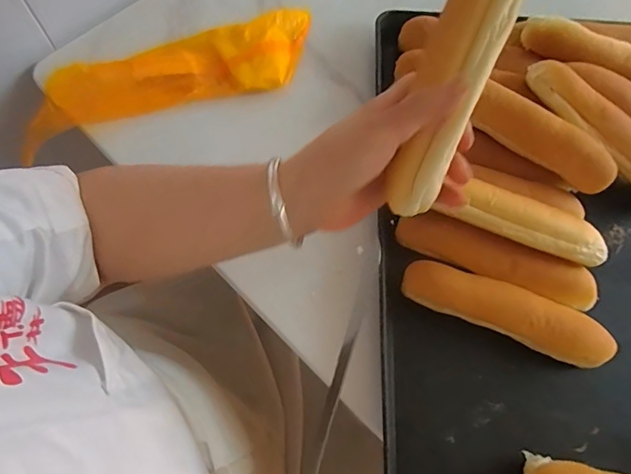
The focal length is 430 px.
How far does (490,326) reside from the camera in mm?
402

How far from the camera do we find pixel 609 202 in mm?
482

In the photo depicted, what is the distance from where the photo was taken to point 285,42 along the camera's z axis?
19.63 inches

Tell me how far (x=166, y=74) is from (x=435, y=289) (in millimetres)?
376

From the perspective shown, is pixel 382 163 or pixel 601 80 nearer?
pixel 382 163

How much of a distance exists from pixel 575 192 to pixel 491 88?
0.149 m

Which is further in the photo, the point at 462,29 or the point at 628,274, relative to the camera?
the point at 628,274

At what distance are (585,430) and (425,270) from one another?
0.637 feet

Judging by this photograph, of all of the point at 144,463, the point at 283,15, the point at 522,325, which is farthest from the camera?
the point at 283,15

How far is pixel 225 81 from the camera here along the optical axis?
49.9 centimetres

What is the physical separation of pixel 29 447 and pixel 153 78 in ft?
1.321

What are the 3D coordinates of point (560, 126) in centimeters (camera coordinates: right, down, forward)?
(23.1, -10.5, 42.1)

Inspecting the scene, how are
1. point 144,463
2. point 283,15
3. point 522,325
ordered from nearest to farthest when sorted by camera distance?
point 144,463 < point 522,325 < point 283,15

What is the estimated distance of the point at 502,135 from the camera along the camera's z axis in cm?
45.3

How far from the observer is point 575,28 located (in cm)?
48.7

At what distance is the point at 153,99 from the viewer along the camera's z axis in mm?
478

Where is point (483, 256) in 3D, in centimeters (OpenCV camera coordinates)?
(15.7, 1.9, 41.7)

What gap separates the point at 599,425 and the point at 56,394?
432mm

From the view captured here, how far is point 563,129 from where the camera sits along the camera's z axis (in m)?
0.421

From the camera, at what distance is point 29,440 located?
19.8 centimetres

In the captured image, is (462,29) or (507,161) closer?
(462,29)

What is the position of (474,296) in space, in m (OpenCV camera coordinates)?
(0.141, 0.053, 0.395)

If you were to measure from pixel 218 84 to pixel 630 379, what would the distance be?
1.690 ft
